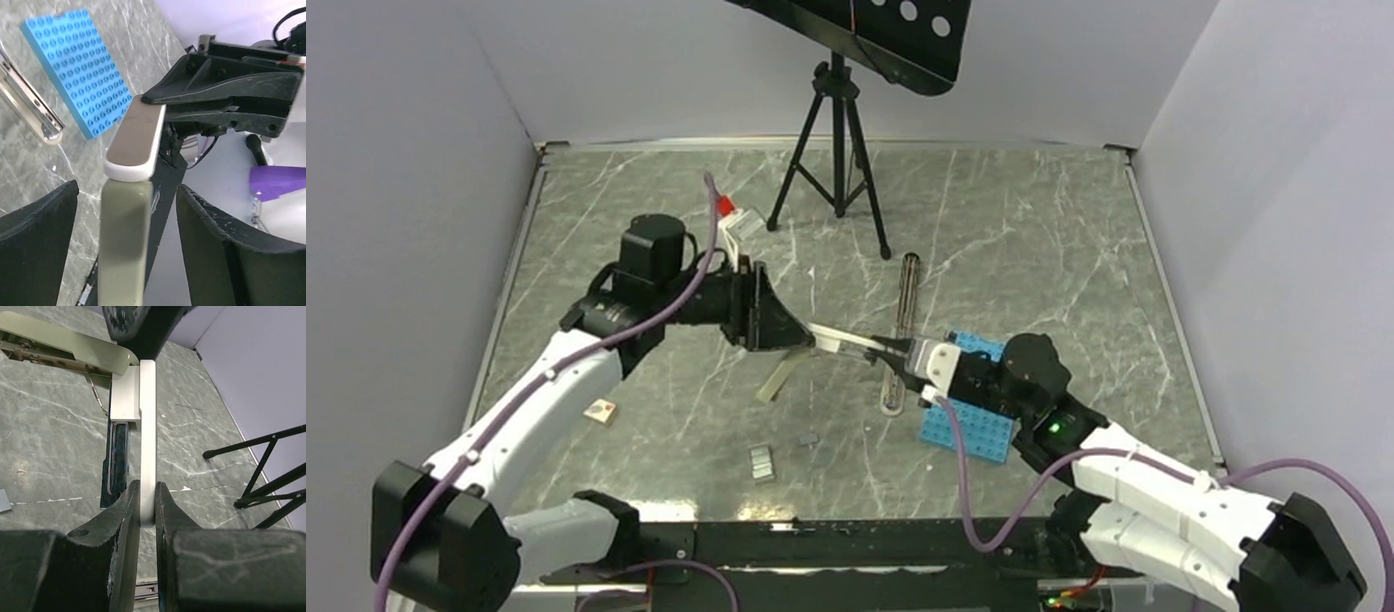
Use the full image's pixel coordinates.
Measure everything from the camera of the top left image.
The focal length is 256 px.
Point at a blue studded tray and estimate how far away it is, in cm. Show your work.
Position in the image: (79, 72)
Opposite edges: (51, 15), (115, 121)
Apparent size = sqrt((115 - 51)**2 + (121 - 15)**2) = 124 px
Actual size ~ 18.7 cm
Depth = focal length * actual size / apparent size = 256 * 18.7 / 124 = 38.6 cm
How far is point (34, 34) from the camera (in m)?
0.36
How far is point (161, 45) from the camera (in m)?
0.62
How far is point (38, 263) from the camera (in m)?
0.09
